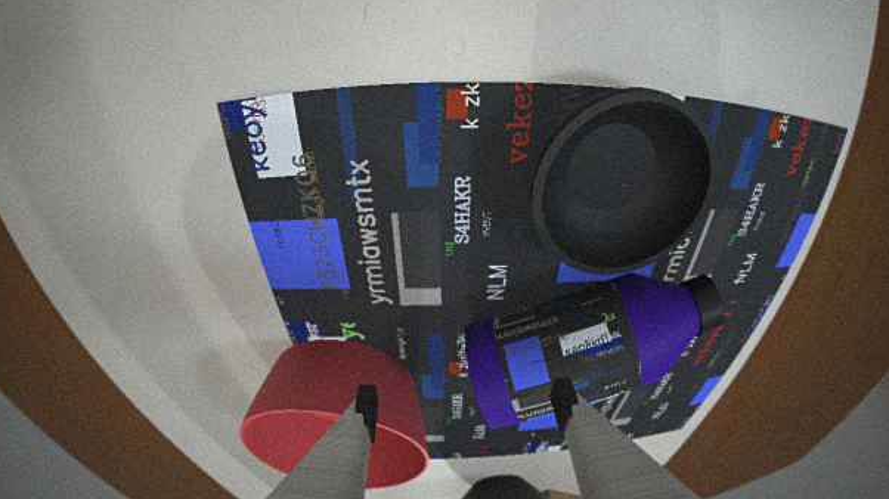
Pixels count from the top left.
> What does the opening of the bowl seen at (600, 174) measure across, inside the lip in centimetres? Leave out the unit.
7.5
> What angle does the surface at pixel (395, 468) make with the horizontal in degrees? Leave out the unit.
82
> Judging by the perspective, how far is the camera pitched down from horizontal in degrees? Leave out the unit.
53
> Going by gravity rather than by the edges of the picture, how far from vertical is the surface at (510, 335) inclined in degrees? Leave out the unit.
4
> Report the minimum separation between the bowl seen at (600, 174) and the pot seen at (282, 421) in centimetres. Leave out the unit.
11.4
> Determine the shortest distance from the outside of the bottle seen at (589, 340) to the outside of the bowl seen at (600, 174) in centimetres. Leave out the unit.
0.9
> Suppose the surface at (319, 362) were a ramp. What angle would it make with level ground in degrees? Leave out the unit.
79
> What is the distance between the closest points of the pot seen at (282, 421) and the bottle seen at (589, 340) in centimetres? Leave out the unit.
4.2
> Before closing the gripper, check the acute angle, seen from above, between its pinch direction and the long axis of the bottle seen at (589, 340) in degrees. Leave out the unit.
21
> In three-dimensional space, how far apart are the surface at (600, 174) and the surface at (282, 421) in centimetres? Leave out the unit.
25.1
